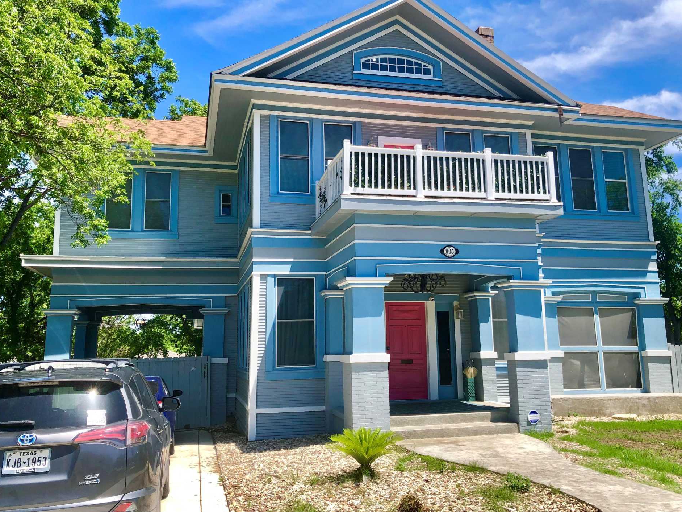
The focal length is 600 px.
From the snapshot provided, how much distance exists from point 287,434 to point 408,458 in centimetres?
381

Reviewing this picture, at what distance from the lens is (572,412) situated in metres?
12.9

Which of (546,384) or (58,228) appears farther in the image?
(58,228)

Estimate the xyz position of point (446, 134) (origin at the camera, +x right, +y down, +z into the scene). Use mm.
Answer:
(2466, -2825, 13881)

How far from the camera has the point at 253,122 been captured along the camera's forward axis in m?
12.9

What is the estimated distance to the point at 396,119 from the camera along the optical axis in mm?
13583

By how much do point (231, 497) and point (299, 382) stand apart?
16.0ft

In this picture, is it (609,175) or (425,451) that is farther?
(609,175)

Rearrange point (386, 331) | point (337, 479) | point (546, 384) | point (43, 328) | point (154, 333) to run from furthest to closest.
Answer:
point (154, 333)
point (43, 328)
point (386, 331)
point (546, 384)
point (337, 479)

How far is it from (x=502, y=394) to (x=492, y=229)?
4.50 meters

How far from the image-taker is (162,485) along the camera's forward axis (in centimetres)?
608

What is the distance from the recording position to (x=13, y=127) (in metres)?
11.3

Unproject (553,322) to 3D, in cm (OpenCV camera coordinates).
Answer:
(514, 161, 1441)

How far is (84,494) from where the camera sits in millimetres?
4584

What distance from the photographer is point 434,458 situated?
8.80 meters

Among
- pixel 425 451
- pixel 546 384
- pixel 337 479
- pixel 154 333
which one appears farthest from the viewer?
pixel 154 333

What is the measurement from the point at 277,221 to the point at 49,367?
7.85 meters

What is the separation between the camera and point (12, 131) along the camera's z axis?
11.2 meters

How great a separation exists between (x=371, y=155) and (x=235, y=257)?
6.16 metres

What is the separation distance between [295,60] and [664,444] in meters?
10.5

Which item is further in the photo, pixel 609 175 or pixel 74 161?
pixel 609 175

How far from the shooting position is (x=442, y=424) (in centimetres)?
1076

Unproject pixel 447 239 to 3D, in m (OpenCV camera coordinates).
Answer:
(1.98, -0.31, 11.10)
